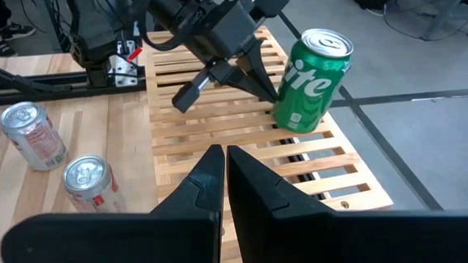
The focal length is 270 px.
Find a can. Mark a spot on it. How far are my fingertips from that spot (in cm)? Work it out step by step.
Where the fingertips would meet: at (230, 158), depth ≈ 10.9 cm
Can: at (312, 79), depth ≈ 29.2 cm
Forward = object depth - fingertip depth = 29.2 - 10.9 = 18.3 cm
Right of the fingertips ≈ 10.7 cm
Down from the fingertips ≈ -5.6 cm
Total distance = sqrt(forward^2 + right^2 + down^2) = sqrt(18.3^2 + 10.7^2 + (-5.6)^2) = 21.9 cm
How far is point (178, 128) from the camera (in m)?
0.350
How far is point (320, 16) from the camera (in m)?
2.894
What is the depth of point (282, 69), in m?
0.453
